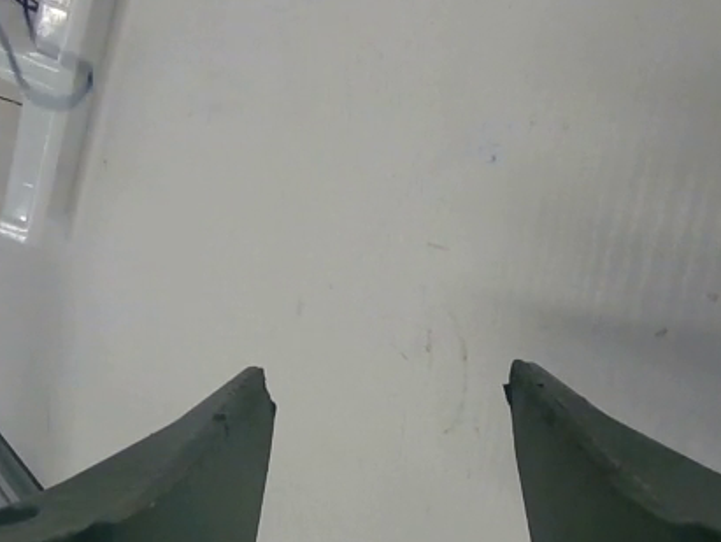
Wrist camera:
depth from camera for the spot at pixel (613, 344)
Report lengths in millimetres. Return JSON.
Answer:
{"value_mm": 189}
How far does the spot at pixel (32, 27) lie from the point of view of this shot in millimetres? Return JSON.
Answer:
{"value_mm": 438}
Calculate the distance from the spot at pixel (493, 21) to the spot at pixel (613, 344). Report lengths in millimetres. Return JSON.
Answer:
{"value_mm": 109}
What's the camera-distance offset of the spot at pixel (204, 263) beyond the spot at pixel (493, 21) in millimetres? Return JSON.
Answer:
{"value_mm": 141}
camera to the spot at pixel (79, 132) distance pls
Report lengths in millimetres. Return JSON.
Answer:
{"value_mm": 461}
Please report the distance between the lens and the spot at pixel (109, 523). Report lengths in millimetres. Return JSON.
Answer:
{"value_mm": 70}
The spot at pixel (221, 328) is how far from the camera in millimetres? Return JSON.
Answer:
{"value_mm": 350}
